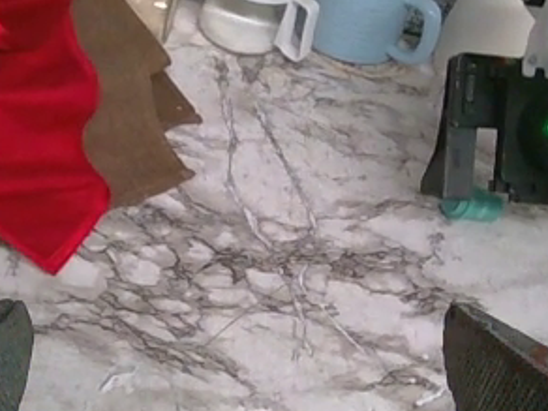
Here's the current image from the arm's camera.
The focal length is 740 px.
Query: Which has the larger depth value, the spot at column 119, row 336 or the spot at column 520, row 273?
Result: The spot at column 520, row 273
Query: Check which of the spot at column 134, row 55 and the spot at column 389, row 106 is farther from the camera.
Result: The spot at column 389, row 106
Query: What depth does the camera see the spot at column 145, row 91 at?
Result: Around 556 mm
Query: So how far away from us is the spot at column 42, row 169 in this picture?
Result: Around 491 mm
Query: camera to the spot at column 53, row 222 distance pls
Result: Around 477 mm
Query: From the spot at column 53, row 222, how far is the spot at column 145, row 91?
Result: Around 134 mm
